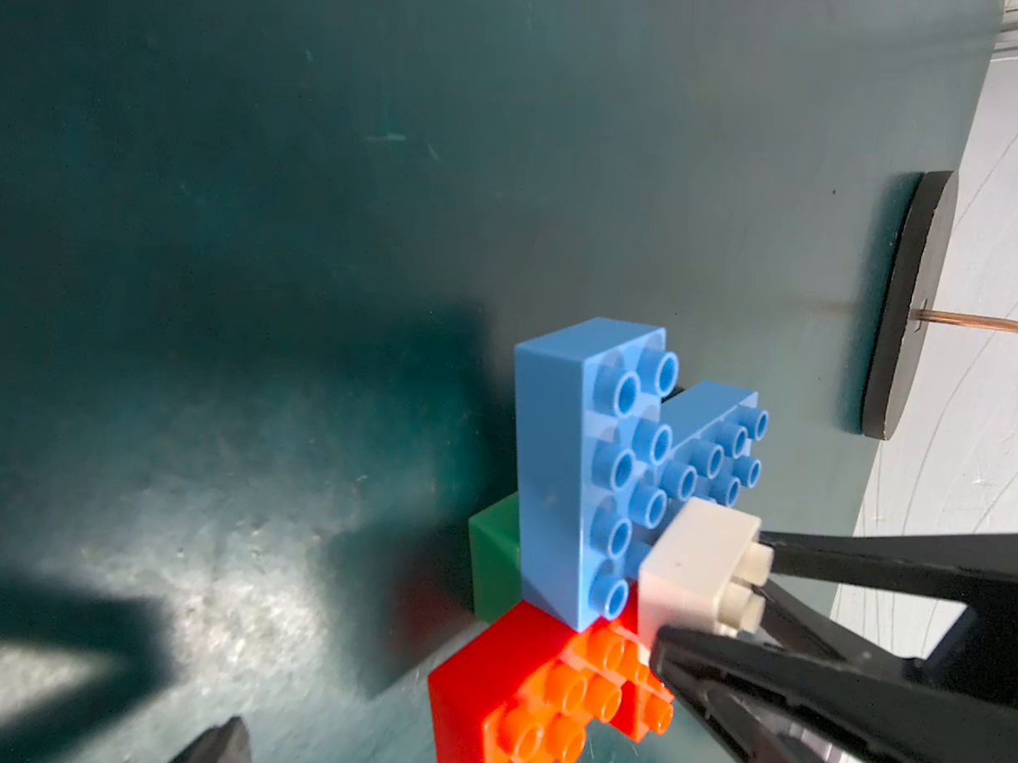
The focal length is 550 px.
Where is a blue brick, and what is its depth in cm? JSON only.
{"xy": [595, 376], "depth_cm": 11.0}
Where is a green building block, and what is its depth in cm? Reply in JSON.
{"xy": [496, 524], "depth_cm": 14.7}
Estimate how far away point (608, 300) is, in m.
0.171
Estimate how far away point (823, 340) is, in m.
0.355
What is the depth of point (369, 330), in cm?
11.3
